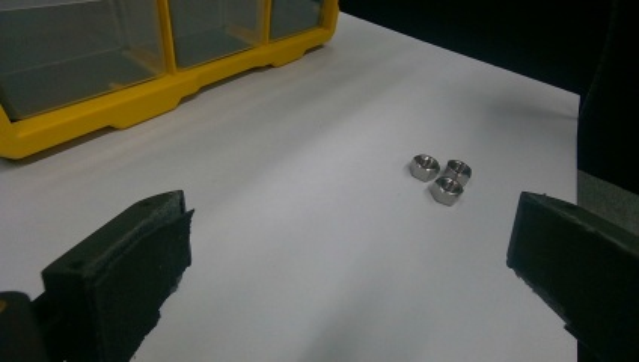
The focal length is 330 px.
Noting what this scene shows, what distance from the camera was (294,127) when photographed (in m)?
0.301

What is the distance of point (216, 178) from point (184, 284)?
8.4cm

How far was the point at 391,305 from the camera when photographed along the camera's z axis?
18.7 centimetres

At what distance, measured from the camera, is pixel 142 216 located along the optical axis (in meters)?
0.075

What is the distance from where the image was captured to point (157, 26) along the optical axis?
254 millimetres

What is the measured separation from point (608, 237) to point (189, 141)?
0.851ft

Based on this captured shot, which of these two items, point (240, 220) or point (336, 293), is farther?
point (240, 220)

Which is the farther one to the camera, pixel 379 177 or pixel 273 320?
pixel 379 177

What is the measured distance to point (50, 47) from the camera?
0.204 m

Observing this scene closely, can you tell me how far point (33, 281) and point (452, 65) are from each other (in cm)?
52.5

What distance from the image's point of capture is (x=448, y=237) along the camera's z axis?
0.233 m

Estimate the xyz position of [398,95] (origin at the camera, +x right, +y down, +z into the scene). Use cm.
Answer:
(9.3, -10.1, 38.6)

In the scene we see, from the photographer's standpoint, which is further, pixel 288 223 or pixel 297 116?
pixel 297 116

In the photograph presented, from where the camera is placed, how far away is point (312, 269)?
7.71 inches

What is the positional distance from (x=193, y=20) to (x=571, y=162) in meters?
0.393

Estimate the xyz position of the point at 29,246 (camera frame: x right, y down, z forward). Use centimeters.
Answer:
(-15.7, 3.5, 17.5)

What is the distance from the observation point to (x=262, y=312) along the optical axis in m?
0.171
